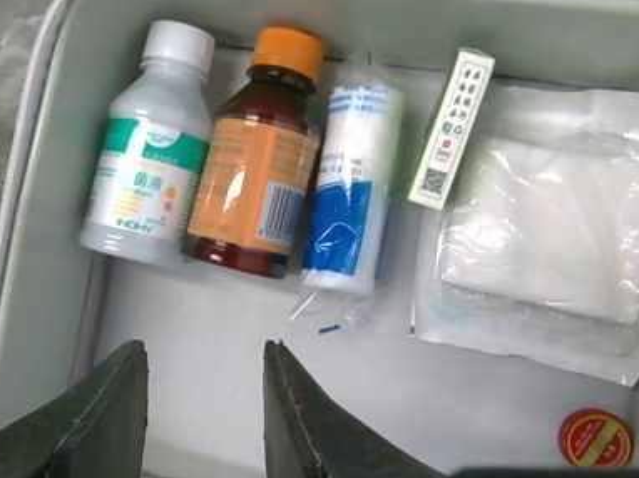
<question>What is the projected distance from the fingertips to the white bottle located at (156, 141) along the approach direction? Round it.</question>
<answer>about 13cm</answer>
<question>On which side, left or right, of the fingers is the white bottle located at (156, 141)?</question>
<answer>left</answer>
